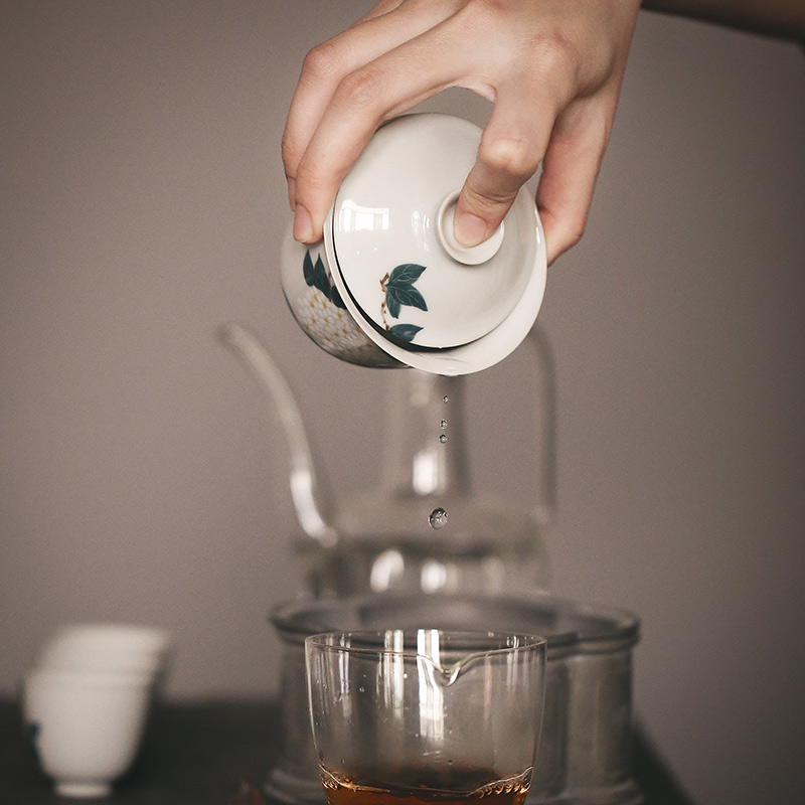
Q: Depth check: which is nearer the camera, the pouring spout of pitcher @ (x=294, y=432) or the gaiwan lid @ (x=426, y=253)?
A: the gaiwan lid
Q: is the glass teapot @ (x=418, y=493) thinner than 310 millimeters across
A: yes
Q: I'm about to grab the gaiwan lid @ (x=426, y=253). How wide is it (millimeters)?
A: about 84 millimeters
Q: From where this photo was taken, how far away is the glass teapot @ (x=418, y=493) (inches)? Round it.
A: about 30 inches
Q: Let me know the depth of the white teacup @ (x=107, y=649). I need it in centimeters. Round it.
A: about 70 centimeters
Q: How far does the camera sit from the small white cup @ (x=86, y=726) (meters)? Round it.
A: about 0.61 meters
